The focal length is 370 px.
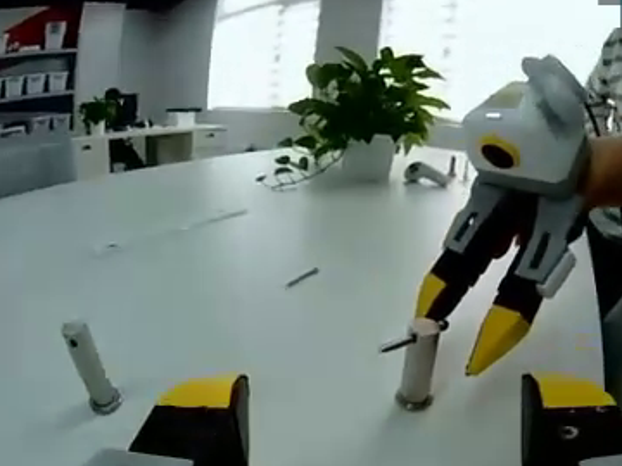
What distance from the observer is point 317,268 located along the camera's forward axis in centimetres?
43.5

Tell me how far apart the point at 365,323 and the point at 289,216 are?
0.342 metres

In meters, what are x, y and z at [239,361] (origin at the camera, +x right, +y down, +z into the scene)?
(-0.059, 0.100, 0.272)

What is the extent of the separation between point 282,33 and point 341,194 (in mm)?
3193

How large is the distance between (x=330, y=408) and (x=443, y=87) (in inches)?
103.57

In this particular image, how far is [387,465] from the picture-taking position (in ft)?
0.583

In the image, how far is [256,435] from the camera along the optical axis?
20.1 centimetres

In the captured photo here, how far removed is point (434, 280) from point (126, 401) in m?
0.237

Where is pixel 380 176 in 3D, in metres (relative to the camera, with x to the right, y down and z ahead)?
(0.184, -0.149, 0.945)

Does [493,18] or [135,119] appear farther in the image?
[135,119]

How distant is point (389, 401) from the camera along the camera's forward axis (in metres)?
0.230

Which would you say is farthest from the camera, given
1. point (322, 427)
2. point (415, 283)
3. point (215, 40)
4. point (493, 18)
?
point (215, 40)

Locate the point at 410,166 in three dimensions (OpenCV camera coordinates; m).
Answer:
(0.279, -0.189, 0.993)

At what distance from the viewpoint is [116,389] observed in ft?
0.739

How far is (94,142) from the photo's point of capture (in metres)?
2.430

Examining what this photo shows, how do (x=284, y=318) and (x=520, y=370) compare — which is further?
(x=284, y=318)

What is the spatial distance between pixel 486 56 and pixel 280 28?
215.1 cm

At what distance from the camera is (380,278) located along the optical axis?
41.5 cm

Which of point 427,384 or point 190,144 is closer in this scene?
point 427,384

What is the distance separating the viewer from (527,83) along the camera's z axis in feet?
0.589

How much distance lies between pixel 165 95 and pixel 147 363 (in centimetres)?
544.1

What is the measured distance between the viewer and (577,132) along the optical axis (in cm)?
16.7

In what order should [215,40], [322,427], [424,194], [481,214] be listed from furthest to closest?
[215,40], [424,194], [481,214], [322,427]
